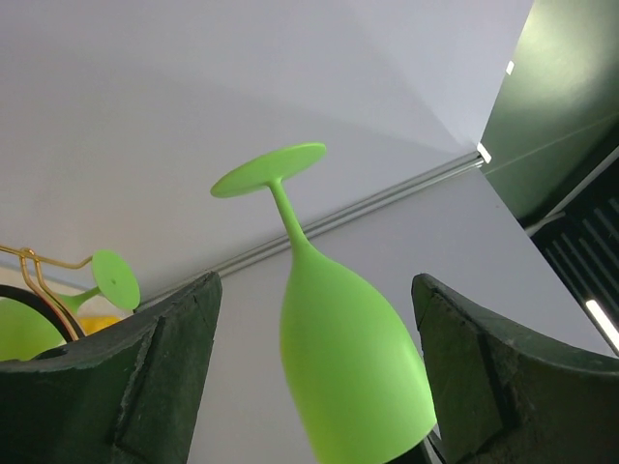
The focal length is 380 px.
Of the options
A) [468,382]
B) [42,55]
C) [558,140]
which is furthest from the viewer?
[558,140]

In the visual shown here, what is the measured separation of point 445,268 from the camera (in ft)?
2.868

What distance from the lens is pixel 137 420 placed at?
0.267ft

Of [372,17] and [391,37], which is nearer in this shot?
[372,17]

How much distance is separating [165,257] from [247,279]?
209 mm

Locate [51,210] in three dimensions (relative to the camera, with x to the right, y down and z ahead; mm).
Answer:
(-405, -34, 576)

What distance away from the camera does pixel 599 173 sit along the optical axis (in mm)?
2031

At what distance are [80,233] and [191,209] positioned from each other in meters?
0.189

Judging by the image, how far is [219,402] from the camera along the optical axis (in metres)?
0.855

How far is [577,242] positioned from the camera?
2.450m

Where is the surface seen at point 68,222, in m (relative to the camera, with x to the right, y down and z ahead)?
(-0.404, -0.016, 0.613)

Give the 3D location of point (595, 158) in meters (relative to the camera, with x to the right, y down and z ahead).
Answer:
(1.425, -0.378, 1.895)

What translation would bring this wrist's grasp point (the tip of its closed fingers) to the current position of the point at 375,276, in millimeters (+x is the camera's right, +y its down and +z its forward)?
(144, 86, 746)

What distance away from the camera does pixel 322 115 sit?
62.5 cm

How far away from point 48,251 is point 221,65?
46.3 centimetres

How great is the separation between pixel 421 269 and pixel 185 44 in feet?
2.210

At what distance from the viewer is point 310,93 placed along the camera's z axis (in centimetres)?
57.3

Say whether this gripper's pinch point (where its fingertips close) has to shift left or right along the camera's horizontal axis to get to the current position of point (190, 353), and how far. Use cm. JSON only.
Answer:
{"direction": "left", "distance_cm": 3.8}

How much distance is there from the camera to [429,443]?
0.255 metres

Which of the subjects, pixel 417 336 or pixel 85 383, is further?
pixel 417 336

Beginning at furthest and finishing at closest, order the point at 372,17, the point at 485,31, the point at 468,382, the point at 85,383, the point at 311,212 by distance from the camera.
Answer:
1. the point at 311,212
2. the point at 485,31
3. the point at 372,17
4. the point at 468,382
5. the point at 85,383

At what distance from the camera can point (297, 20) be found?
1.501 feet

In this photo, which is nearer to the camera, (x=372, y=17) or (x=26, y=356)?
(x=26, y=356)

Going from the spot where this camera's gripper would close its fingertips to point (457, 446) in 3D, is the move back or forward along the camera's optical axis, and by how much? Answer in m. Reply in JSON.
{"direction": "back", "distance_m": 0.049}

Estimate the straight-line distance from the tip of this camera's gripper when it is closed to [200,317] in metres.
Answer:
0.047

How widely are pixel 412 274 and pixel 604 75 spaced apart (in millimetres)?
1032

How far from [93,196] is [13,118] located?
0.173 meters
